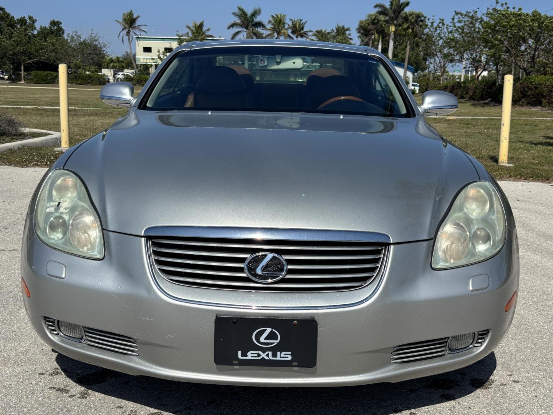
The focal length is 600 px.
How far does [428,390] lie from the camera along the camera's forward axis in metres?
2.35

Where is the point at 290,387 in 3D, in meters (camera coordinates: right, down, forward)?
(0.05, 0.66, 2.20)

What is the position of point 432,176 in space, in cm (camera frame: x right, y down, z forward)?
(57, -11, 219)

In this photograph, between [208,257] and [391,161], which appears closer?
[208,257]

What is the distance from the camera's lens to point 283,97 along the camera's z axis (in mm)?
3275

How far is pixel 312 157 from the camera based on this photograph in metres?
2.27

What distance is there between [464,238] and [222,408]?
3.44 feet

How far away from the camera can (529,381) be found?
2.43 metres

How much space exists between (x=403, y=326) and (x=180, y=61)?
7.92 ft

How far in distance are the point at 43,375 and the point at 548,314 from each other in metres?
2.52

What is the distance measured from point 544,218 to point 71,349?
4679 millimetres

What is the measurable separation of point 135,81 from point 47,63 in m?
20.6

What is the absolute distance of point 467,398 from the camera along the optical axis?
2297 mm

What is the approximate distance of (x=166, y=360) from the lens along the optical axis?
6.16 feet

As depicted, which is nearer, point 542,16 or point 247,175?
point 247,175

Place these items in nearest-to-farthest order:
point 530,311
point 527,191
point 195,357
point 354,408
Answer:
point 195,357
point 354,408
point 530,311
point 527,191

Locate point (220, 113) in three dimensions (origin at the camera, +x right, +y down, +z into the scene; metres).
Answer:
(-0.28, -0.46, 2.97)

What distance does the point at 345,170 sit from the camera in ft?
7.12

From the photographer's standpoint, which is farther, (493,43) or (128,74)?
(128,74)

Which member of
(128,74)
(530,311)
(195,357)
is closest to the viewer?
(195,357)

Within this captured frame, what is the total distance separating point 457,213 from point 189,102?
171 centimetres

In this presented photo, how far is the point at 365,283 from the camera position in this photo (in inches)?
74.0

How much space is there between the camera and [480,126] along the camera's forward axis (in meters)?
16.8
